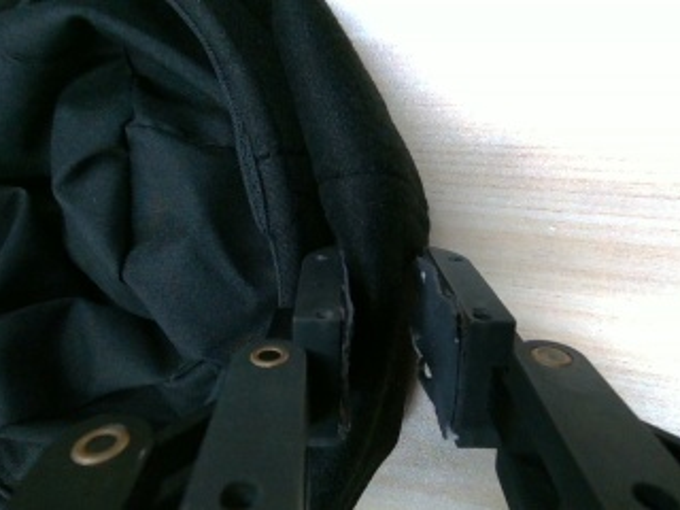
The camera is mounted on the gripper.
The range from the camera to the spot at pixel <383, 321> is 10.3 centimeters.
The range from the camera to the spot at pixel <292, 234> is 10.6 centimeters.
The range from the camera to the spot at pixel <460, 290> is 8.2 centimeters.
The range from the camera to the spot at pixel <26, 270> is 16.8 centimeters.
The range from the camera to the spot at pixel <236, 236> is 14.4 centimeters.
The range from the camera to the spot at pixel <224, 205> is 14.3 centimeters.
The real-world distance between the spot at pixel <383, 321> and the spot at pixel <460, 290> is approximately 2.6 centimeters.
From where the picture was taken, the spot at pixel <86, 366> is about 17.0 centimeters away.
